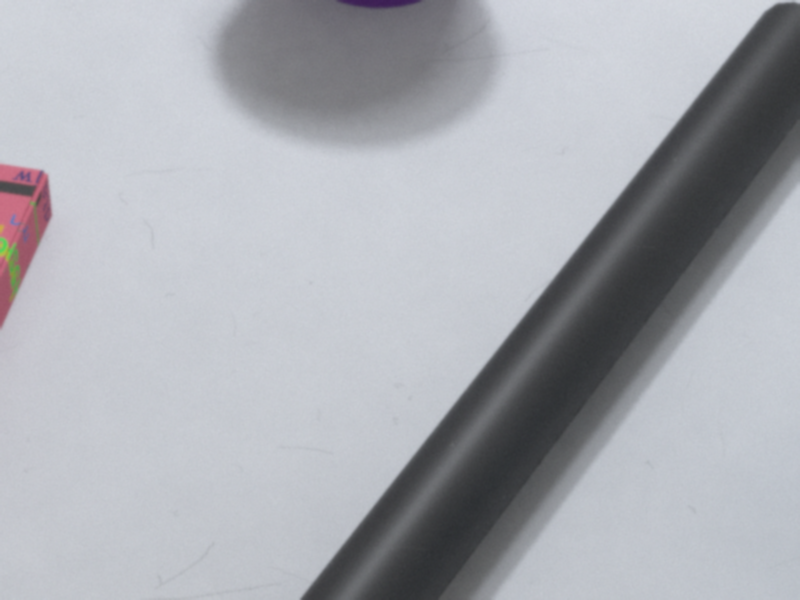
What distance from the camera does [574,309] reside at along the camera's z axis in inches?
31.53

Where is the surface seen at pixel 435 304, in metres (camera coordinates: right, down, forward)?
(0.009, 0.001, 0.839)

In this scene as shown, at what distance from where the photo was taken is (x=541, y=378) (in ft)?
2.578

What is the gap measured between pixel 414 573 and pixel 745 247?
0.158 meters

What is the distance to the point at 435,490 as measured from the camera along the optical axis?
29.85 inches

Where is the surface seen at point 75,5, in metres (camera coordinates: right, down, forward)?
(-0.091, -0.083, 0.925)

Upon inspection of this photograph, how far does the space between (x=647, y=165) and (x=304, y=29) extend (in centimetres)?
12.3

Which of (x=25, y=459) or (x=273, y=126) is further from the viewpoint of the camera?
(x=273, y=126)

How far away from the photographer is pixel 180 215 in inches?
33.97

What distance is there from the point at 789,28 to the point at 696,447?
135 millimetres

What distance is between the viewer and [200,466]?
2.620ft

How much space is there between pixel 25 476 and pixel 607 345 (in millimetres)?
144

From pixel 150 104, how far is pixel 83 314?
0.082 meters

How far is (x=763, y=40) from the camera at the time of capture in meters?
0.874

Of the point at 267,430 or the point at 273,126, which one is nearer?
the point at 267,430

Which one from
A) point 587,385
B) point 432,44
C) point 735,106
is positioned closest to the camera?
point 587,385

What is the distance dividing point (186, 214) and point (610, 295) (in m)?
0.123

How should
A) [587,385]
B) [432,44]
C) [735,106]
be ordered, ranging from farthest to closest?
[432,44], [735,106], [587,385]

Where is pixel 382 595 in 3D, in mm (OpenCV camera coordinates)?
(-4, 66, 738)

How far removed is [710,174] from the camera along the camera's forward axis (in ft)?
2.753

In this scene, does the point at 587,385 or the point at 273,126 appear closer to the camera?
the point at 587,385

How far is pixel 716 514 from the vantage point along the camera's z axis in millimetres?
787

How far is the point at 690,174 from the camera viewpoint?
32.93 inches
